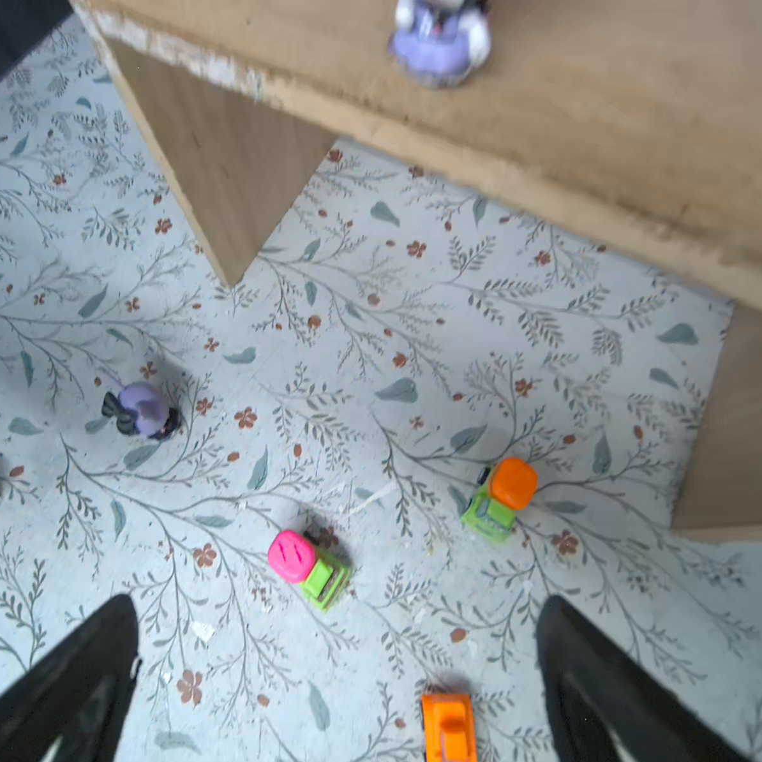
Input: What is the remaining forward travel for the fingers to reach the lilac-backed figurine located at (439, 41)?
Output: approximately 10.1 cm
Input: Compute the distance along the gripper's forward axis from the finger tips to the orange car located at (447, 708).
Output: approximately 7.7 cm
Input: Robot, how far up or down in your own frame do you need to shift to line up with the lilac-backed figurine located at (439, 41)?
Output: up: 11.4 cm
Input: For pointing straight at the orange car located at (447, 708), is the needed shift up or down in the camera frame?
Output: down
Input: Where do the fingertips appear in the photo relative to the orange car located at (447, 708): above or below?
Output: above
